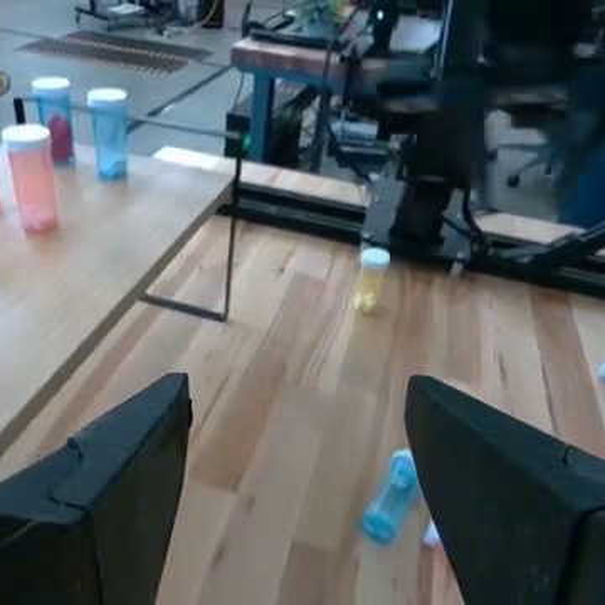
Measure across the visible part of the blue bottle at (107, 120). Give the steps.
Physical size ≈ 6.3 cm
Edges: (105, 88), (112, 178)
Size in pixels = √((112 - 105)² + (178 - 88)²) = 90 px
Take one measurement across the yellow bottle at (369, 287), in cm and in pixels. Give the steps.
Physical size ≈ 6.9 cm
Edges: (366, 313), (376, 247)
Size in pixels = √((376 - 366)² + (313 - 247)²) = 67 px
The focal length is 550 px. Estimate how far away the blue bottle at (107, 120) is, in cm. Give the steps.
Depth = focal length × physical size / size in pixels = 550 × 6.3 / 90 = 38.5 cm
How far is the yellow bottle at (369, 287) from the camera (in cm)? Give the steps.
Depth = focal length × physical size / size in pixels = 550 × 6.9 / 67 = 56.6 cm
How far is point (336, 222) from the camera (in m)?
0.672
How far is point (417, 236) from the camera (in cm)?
63.5
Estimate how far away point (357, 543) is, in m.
0.346
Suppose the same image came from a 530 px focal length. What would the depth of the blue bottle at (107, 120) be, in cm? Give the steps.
Depth = focal length × physical size / size in pixels = 530 × 6.3 / 90 = 37.1 cm
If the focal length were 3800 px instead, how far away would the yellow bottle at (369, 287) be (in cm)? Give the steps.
Depth = focal length × physical size / size in pixels = 3800 × 6.9 / 67 = 391.3 cm
